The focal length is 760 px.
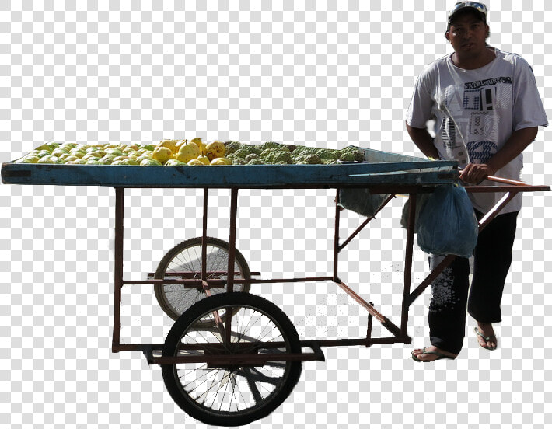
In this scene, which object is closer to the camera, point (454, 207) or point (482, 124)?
point (454, 207)

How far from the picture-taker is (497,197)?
532 centimetres

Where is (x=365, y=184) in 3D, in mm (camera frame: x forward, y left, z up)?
(4320, -509, 170)

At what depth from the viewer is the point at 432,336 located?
5344 millimetres

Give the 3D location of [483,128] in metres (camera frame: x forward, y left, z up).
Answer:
(5.23, -1.43, 0.59)

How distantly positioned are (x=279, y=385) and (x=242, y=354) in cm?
29

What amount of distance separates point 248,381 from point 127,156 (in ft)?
5.11

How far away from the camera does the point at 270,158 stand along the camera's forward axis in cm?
504

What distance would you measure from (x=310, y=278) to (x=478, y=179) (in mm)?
1699

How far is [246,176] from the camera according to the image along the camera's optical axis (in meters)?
4.16

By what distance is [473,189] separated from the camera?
15.0ft

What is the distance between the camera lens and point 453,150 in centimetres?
534

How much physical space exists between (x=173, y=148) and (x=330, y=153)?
3.67 feet

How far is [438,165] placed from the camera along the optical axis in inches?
175

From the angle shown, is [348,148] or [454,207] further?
[348,148]

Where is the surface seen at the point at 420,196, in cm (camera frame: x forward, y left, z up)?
(471, -90, 11)

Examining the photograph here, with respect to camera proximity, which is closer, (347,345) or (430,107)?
(347,345)

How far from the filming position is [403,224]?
189 inches

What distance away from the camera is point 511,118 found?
205 inches

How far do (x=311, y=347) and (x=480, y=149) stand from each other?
1877mm

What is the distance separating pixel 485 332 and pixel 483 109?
168 cm
